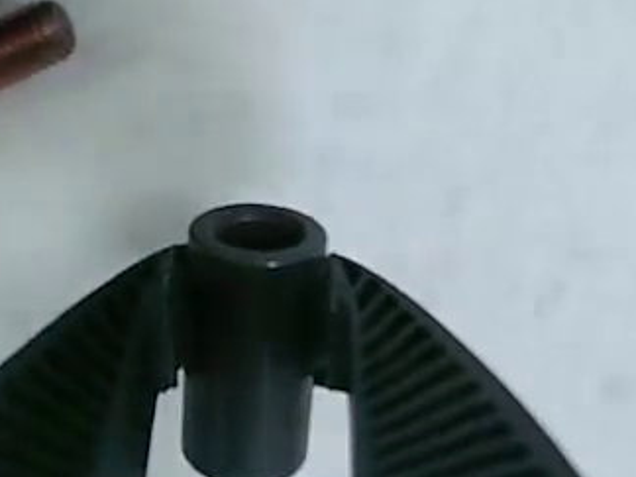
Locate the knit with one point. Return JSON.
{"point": null}

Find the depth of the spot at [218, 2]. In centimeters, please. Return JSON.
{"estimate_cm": 13}

